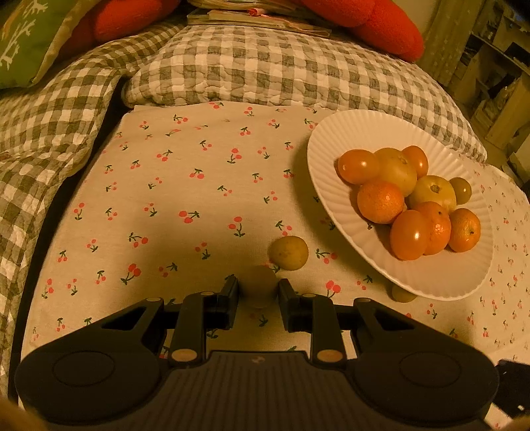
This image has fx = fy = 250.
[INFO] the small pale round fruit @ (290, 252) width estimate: 2.7 centimeters.
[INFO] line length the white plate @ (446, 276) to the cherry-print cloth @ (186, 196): 22.2 centimeters.
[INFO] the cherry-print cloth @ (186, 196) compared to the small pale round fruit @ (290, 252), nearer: The small pale round fruit.
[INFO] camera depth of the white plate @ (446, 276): 14.7 centimeters.
